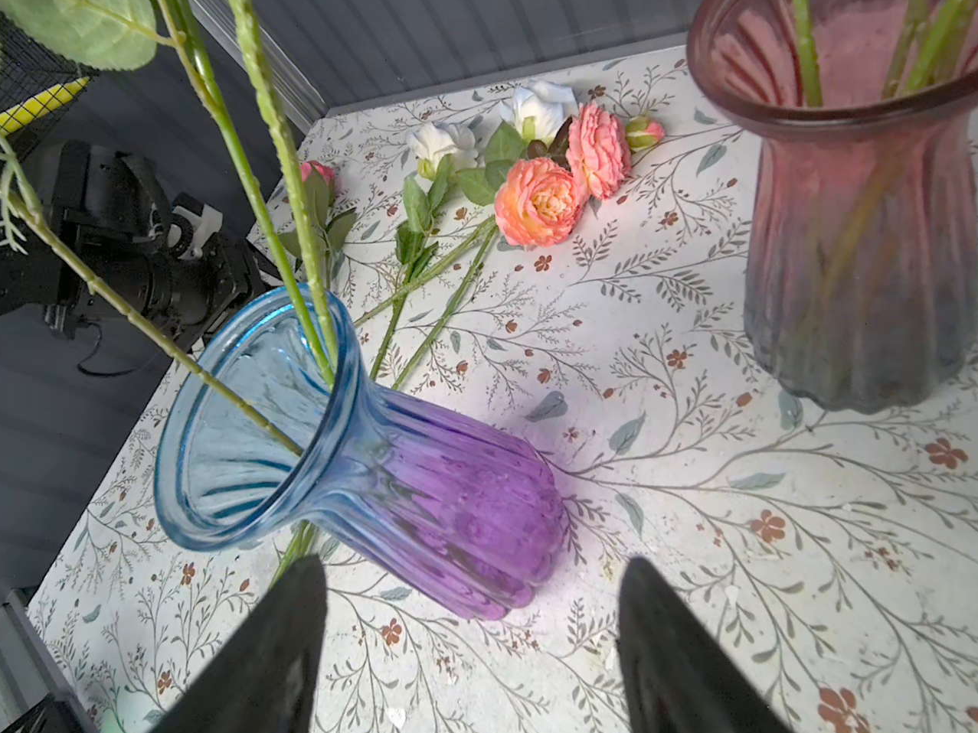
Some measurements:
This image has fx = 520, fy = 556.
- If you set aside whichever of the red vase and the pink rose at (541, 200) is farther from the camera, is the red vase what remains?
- Yes
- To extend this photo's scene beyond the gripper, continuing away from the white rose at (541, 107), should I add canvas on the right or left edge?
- Left
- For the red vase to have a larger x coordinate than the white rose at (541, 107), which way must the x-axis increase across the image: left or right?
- Right
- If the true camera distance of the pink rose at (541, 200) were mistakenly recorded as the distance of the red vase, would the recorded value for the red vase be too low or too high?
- Too high
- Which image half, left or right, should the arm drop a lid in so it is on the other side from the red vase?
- Left
